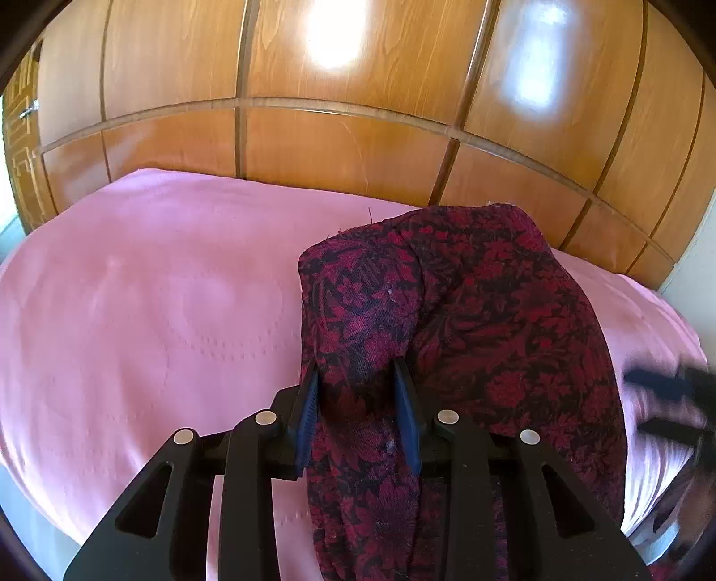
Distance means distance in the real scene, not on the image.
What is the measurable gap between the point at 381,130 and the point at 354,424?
1.572 ft

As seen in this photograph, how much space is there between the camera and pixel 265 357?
222 millimetres

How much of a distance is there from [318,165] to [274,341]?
384 millimetres

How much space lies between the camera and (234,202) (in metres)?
0.391

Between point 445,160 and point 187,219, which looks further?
point 445,160

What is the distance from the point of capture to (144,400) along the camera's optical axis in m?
0.165

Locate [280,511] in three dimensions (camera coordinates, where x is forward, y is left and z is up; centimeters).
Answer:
(13.9, 5.2, -14.5)

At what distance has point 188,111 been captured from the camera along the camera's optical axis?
372 mm

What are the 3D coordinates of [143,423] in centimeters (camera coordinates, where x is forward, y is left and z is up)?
(15.2, 17.1, -10.2)

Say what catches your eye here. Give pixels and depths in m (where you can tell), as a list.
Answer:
- wardrobe (358,81): 0.362 m
- dark garment (470,322)
- plain pink bedspread (157,304): 0.232 m

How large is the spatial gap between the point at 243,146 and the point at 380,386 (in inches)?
20.54

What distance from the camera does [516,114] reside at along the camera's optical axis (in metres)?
0.371

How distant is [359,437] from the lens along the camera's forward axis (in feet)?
0.378

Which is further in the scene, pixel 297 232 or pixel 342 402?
pixel 297 232

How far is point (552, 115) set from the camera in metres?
0.350

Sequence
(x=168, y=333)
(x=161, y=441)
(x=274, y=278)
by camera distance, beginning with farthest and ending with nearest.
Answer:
1. (x=274, y=278)
2. (x=168, y=333)
3. (x=161, y=441)

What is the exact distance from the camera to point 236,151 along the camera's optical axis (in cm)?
45.3

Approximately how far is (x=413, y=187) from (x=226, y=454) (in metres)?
0.538
